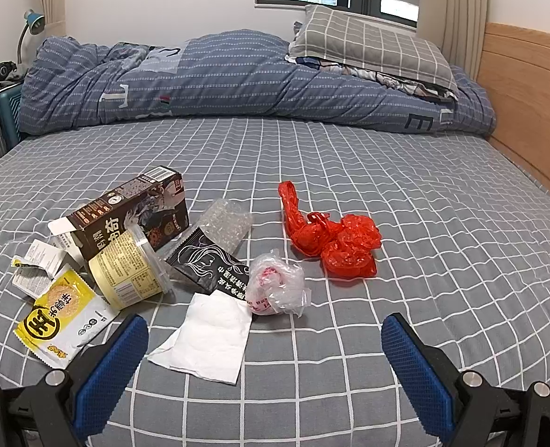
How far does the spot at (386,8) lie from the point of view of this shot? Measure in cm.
107.0 centimeters
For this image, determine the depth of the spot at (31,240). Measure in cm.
35.9 centimeters
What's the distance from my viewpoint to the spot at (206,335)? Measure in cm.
25.6 centimeters
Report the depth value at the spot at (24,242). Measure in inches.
13.9 inches
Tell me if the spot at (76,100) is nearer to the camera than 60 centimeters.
No
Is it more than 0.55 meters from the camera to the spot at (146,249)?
No
